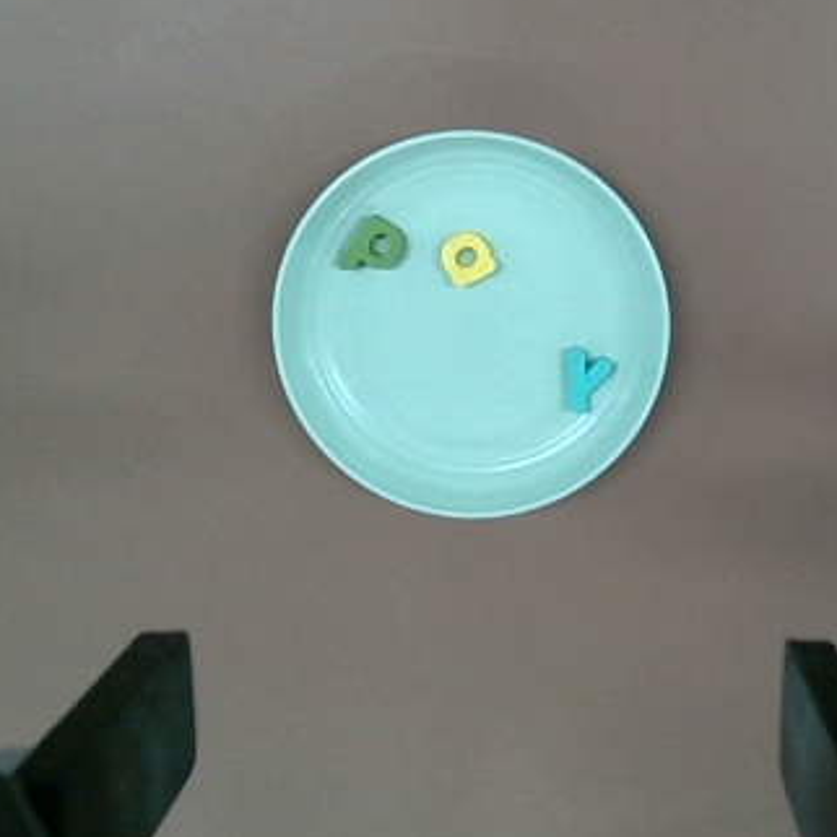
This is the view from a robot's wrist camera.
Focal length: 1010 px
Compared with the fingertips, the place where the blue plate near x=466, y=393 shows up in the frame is higher.
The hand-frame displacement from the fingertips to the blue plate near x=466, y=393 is 1.4 inches left, 1.4 inches down and 14.5 inches forward.
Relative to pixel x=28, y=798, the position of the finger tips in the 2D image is higher.
